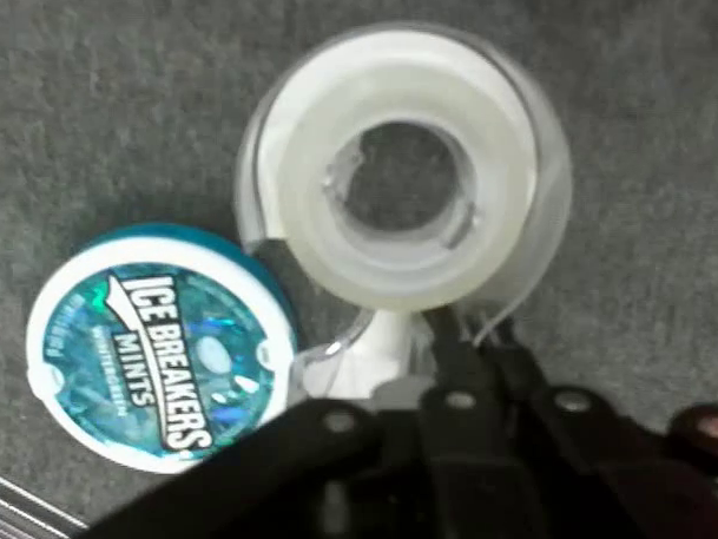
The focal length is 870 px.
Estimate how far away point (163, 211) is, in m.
0.252
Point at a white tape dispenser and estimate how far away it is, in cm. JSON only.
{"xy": [392, 74], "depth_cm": 15.5}
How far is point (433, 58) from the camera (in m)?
0.156
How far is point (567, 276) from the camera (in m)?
0.251
